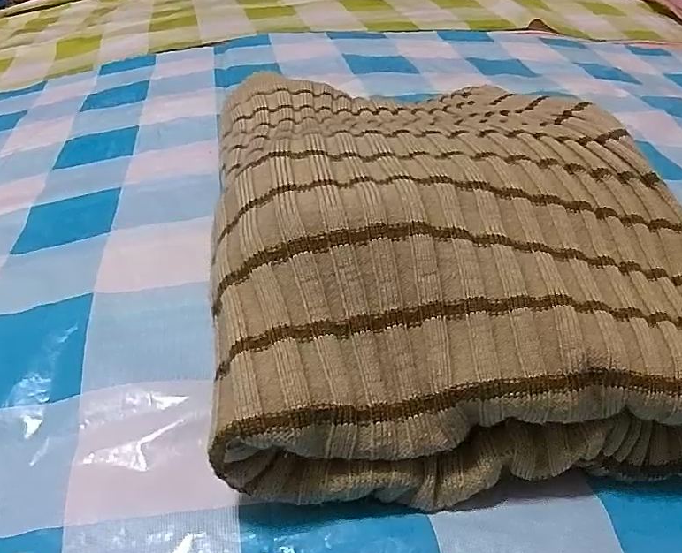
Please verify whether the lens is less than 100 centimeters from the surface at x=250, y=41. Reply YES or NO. YES.
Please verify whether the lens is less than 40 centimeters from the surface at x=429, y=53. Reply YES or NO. NO.
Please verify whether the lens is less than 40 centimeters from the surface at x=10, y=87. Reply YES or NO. NO.
